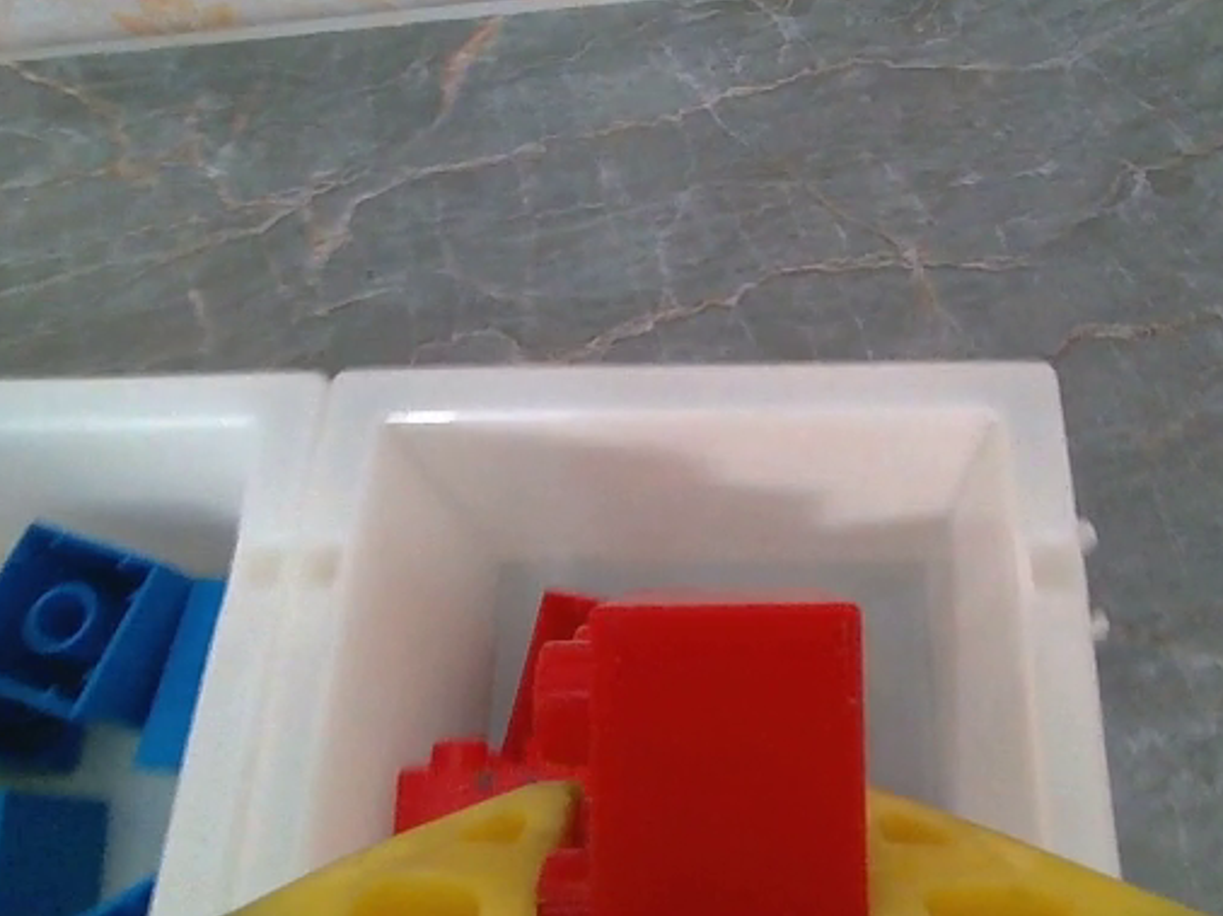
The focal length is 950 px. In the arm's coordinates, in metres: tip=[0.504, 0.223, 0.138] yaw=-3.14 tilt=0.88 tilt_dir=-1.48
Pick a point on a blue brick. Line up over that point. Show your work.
Blue brick: at (165, 728)
Going straight down, the gripper lands at: (714, 833)
Gap right in the image ≈ -0.115 m
Gap up in the image ≈ 0.024 m
Image right, in the arm's axes = (cos(yaw), sin(yaw)) = (cos(-3.14), sin(-3.14)) = (-1.000, -0.002)
Image up, in the arm's axes = (-sin(yaw), cos(yaw)) = (0.002, -1.000)
Move = gap right × image right + gap up × image up = -0.115 × (-1.000, -0.002) + 0.024 × (0.002, -1.000) = (0.115, -0.024) m
Target = tip + move = (0.504, 0.223) + (0.115, -0.024) = (0.619, 0.199) m
Distance to move = √(0.115² + (-0.024)²) = 0.117 m
Lined up before moving (within 0.02 m)? 0.117 ≥ 0.02, so no
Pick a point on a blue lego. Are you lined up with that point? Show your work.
Blue lego: at (15, 859)
Going straight down, the gripper lands at: (714, 833)
Gap right in the image ≈ -0.143 m
Gap up in the image ≈ 0.001 m
Image right, in the arm's axes = (cos(yaw), sin(yaw)) = (cos(-3.14), sin(-3.14)) = (-1.000, -0.002)
Image up, in the arm's axes = (-sin(yaw), cos(yaw)) = (0.002, -1.000)
Move = gap right × image right + gap up × image up = -0.143 × (-1.000, -0.002) + 0.001 × (0.002, -1.000) = (0.143, -0.001) m
Target = tip + move = (0.504, 0.223) + (0.143, -0.001) = (0.647, 0.222) m
Distance to move = √(0.143² + (-0.001)²) = 0.143 m
Lined up (within 0.02 m)? 0.143 ≥ 0.02, so no
